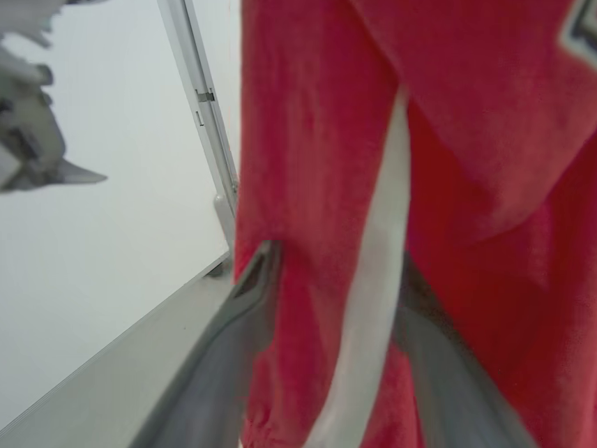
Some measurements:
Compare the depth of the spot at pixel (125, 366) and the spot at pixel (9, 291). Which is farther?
spot at pixel (125, 366)

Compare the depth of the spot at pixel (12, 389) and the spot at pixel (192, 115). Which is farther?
spot at pixel (192, 115)

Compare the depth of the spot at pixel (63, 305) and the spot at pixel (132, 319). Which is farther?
spot at pixel (132, 319)

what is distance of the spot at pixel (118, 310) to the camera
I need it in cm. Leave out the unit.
77.3

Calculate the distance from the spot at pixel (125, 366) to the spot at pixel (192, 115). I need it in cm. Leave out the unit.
60.2

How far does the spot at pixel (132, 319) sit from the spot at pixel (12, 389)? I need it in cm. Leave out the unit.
23.6

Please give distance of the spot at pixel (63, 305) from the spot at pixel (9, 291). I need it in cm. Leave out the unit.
9.7

